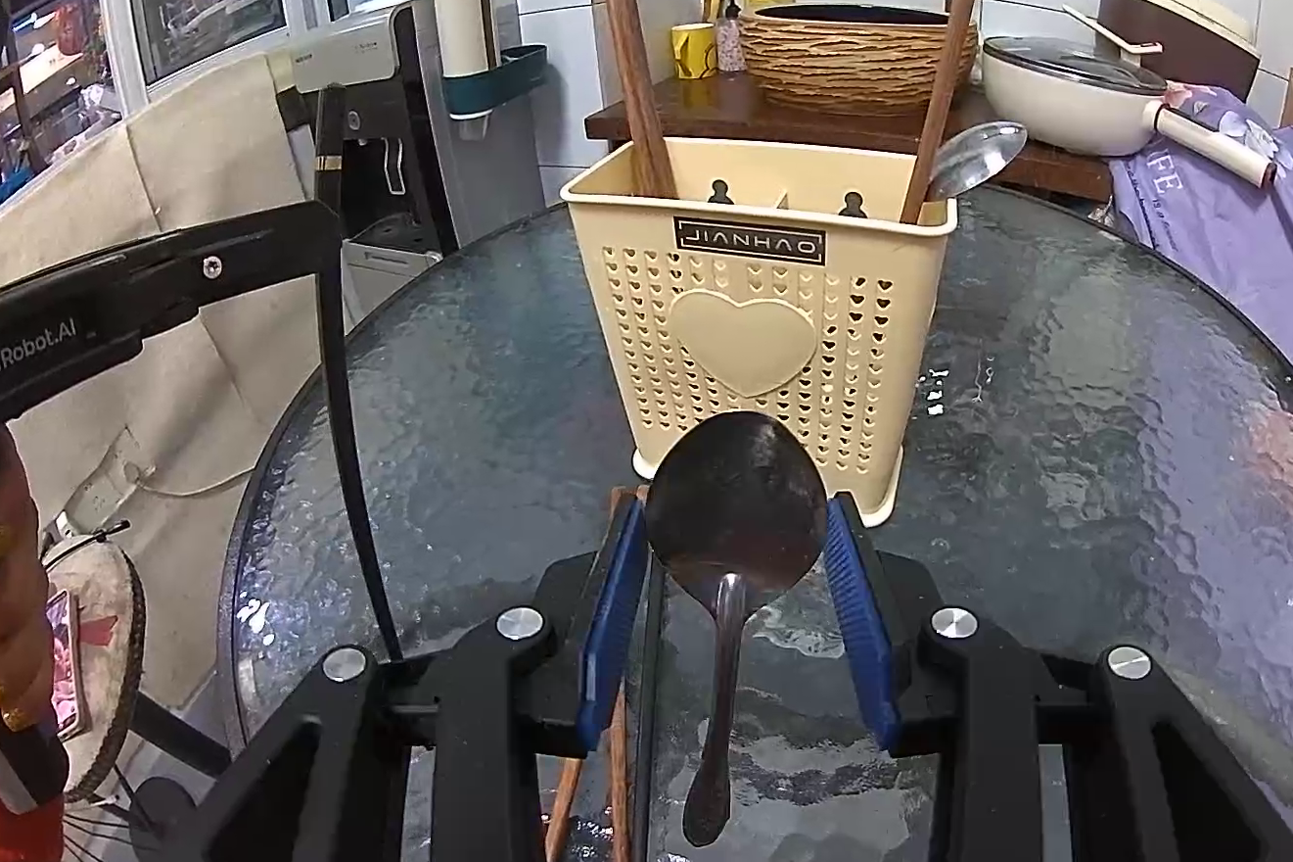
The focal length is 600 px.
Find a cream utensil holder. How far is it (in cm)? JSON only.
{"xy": [784, 307], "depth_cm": 21.1}
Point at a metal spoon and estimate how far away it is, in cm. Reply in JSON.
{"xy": [975, 156], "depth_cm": 19.3}
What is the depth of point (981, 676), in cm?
6.4
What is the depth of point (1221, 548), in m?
0.232
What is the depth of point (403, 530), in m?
0.278
